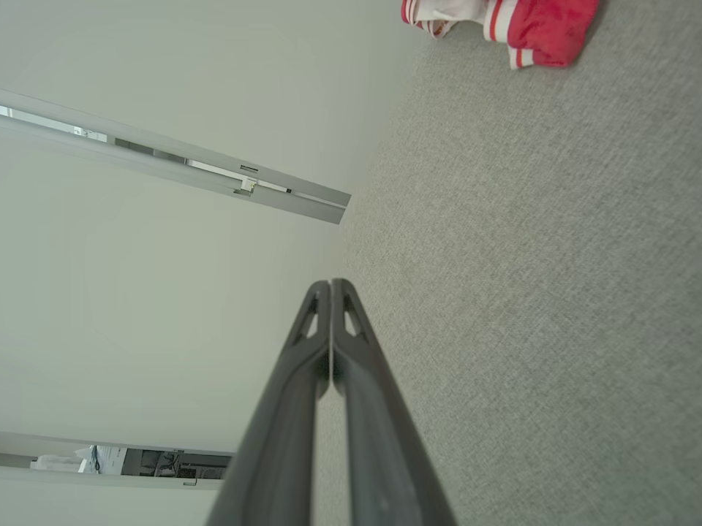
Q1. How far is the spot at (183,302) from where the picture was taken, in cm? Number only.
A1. 87.8

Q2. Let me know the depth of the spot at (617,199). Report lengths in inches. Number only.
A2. 6.0

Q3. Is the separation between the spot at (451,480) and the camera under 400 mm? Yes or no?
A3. yes

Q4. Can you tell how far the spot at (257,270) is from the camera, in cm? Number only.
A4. 86.6

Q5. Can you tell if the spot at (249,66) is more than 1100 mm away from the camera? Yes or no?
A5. no

